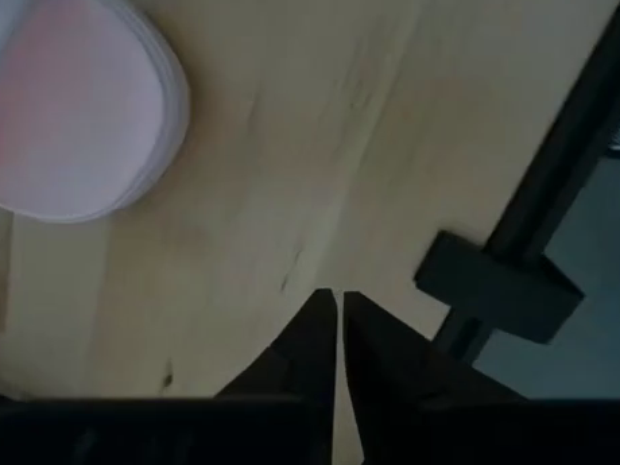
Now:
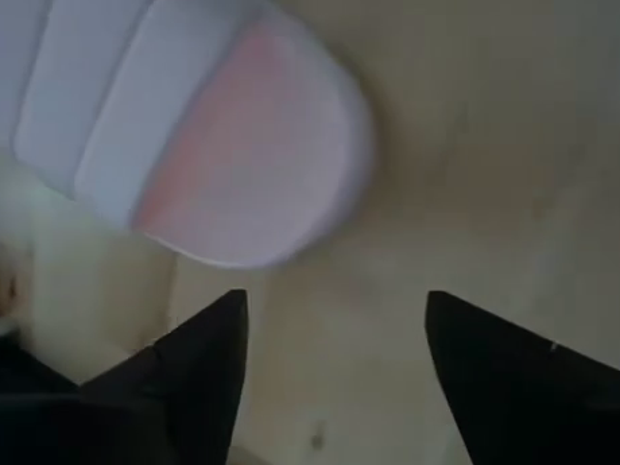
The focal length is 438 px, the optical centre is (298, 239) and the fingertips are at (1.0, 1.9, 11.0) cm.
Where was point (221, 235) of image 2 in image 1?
[46, 192]
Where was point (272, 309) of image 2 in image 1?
[112, 264]
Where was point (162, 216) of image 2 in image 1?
out of view
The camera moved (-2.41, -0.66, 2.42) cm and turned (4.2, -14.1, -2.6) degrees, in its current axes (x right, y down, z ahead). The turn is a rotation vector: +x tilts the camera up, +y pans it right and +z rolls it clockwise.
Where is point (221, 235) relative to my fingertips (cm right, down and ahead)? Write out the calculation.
Same point in image 1: (46, 192)
Lens distortion: small
Corrected for the turn = (46, 192) rotated by (-4.2, 14.1, 2.6) degrees = (176, 220)
Disparity in x = 176 - 221 = -45 px
Pixels from centre = 176 - 298 = -122 px
Depth = (focal length * move right - pixels from centre * move ahead) / disparity = (438 * (-2.41) - (-122) * 2.42) / (-45) = (-1055.58 - (-295.24)) / (-45) = -760.34 / (-45) = 16.9 cm
Right of the camera = (x - centre x) * depth / focal length = (221 - 298) * 16.9 / 438 = -3.0 cm
Down from the camera = (y - centre y) * depth / focal length = (235 - 239) * 16.9 / 438 = -0.2 cm
Offset = (right, down, depth) - fingertips = (-3.0, -0.2, 16.9) - (1.0, 1.9, 11.0) = (-4.0, -2.1, 5.9) cm
If I closed now, would that point be between the fingertips? no
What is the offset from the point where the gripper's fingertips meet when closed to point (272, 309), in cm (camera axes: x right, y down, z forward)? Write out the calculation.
Same point in image 1: (112, 264)
Lens distortion: small
Corrected for the turn = (112, 264) rotated by (-4.2, 14.1, 2.6) degrees = (227, 288)
Disparity in x = 227 - 272 = -45 px
Pixels from centre = 227 - 298 = -71 px
Depth = (focal length * move right - pixels from centre * move ahead) / disparity = (438 * (-2.41) - (-71) * 2.42) / (-45) = (-1055.58 - (-171.82)) / (-45) = -883.76 / (-45) = 19.6 cm
Right of the camera = (x - centre x) * depth / focal length = (272 - 298) * 19.6 / 438 = -1.2 cm
Down from the camera = (y - centre y) * depth / focal length = (309 - 239) * 19.6 / 438 = 3.1 cm
Offset = (right, down, depth) - fingertips = (-1.2, 3.1, 19.6) - (1.0, 1.9, 11.0) = (-2.2, 1.2, 8.6) cm
If I closed now, would that point be between the fingertips? no
